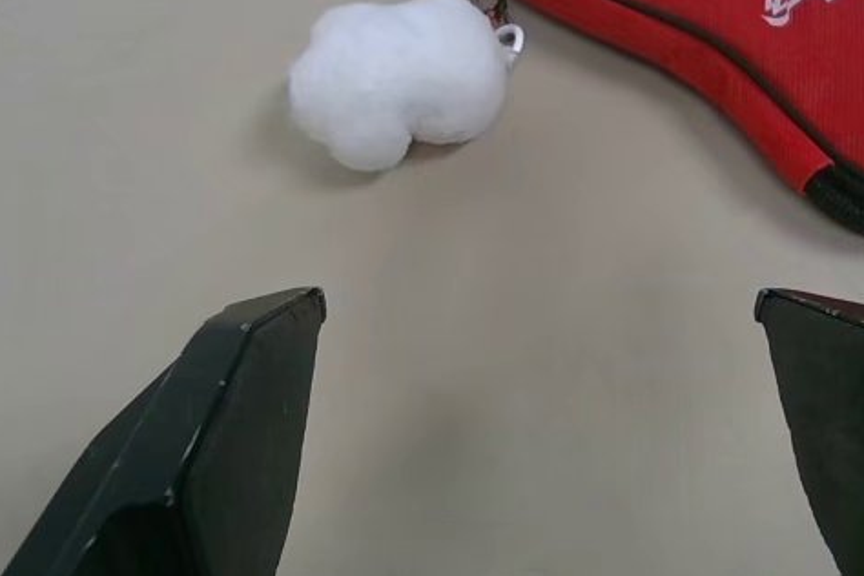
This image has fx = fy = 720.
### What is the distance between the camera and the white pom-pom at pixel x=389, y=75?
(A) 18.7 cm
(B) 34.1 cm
A

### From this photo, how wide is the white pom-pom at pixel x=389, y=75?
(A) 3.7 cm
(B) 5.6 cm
A

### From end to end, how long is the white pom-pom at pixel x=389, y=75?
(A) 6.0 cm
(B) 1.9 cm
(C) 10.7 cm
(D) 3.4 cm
A

